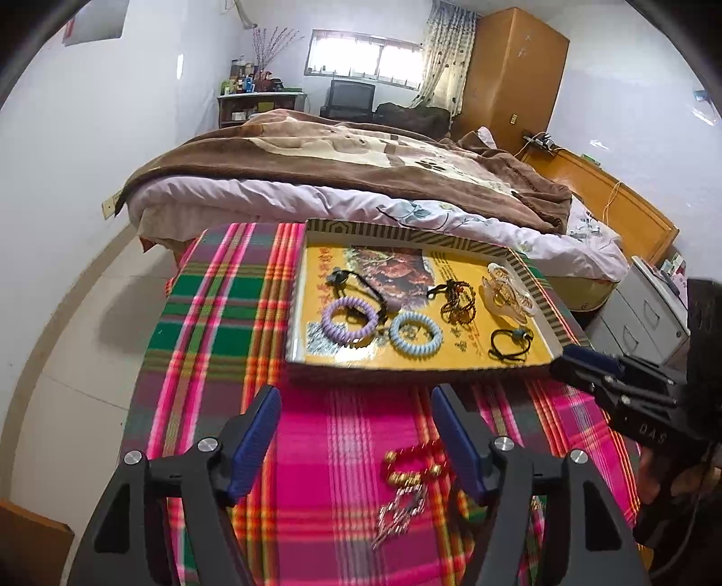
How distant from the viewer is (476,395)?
9.61 inches

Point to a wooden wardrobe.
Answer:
(515, 76)

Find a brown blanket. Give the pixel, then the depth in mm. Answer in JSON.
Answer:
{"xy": [361, 162], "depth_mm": 855}

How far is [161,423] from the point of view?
0.17 meters

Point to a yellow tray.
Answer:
(432, 368)

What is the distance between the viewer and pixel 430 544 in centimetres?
14.4

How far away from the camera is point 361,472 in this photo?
0.593 feet

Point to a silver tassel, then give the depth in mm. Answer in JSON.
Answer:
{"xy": [402, 512], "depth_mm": 161}

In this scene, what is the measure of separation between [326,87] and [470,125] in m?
1.41

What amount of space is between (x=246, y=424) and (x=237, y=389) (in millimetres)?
138

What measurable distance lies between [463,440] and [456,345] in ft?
0.69

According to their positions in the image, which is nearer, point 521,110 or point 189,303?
point 189,303

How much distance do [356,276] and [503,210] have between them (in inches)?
32.27

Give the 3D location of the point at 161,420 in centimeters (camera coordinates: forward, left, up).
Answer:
(17.2, 16.0, -8.5)

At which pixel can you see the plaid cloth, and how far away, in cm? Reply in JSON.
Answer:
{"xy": [216, 325], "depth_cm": 25.1}

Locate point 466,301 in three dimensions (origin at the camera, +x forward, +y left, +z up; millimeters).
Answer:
(333, -137, 17)

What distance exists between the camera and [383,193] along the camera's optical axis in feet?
2.28

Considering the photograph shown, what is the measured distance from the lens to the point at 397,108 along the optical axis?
1.95 meters

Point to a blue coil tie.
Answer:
(415, 337)

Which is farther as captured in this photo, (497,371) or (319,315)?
(319,315)

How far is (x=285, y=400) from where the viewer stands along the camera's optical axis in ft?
0.70

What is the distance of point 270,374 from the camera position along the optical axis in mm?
227

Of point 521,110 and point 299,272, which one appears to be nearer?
point 299,272
